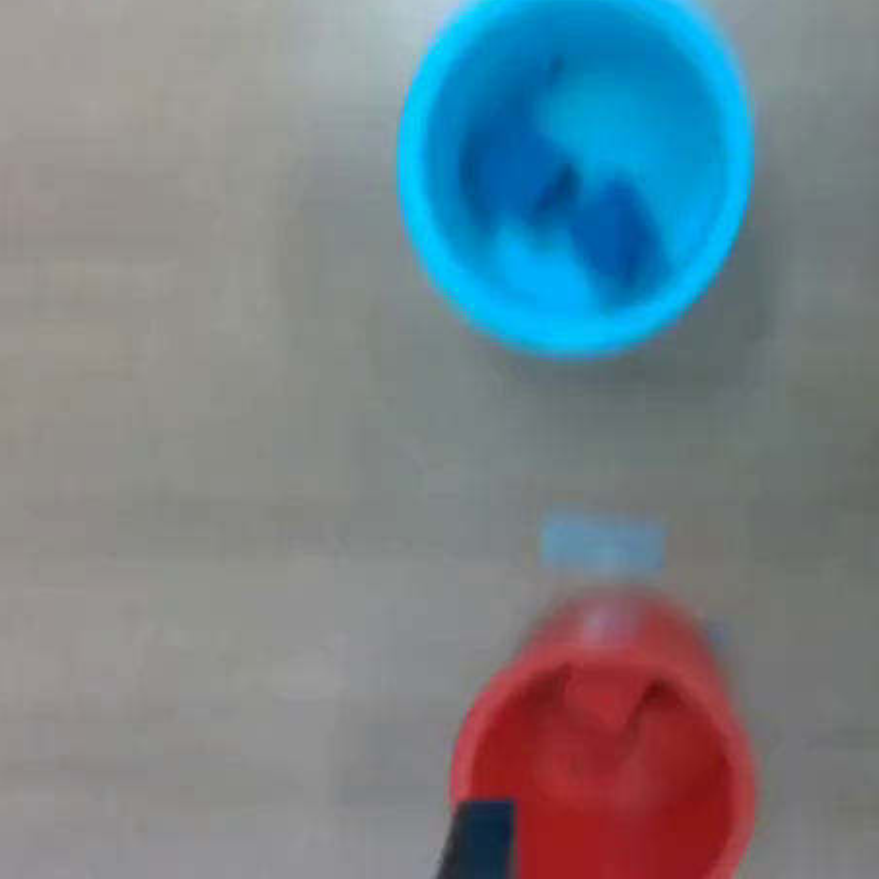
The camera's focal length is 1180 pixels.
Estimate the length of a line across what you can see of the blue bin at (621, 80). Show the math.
Real size ≈ 9.8 cm
Opposite edges: (397, 164), (751, 164)
Apparent size = 751 - 397 = 354 px
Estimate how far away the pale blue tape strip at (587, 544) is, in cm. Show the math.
Real size ≈ 4.4 cm
Opposite edges: (541, 540), (661, 552)
Apparent size = √((661 - 541)² + (552 - 540)²) = 121 px
Depth = focal length × real size / apparent size = 1180 × 4.4 / 121 = 42.9 cm
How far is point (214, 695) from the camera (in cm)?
45.1
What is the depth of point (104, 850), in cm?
46.6
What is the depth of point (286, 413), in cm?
42.8
